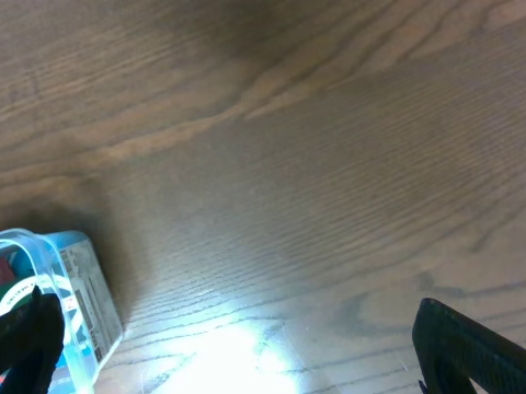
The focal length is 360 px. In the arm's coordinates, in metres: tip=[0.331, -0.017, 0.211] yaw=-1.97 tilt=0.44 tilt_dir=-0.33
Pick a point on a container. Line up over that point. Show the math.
Container: at (52, 256)
Where the gripper would land: (247, 238)
Offset right in the picture ≈ -0.138 m
Offset up in the picture ≈ -0.007 m
Picture right, in the arm's axes = (cos(yaw), sin(yaw)) = (cos(-1.97), sin(-1.97)) = (-0.389, -0.921)
Picture up, in the arm's axes = (-sin(yaw), cos(yaw)) = (0.921, -0.389)
Move = offset right × picture right + offset up × picture up = -0.138 × (-0.389, -0.921) + (-0.007) × (0.921, -0.389) = (0.047, 0.130) m
Target = tip + move = (0.331, -0.017) + (0.047, 0.130) = (0.378, 0.113) m
Length of the move = √(0.047² + 0.130²) = 0.138 m
Lined up to begin with (within 0.02 m)? 0.138 ≥ 0.02, so no
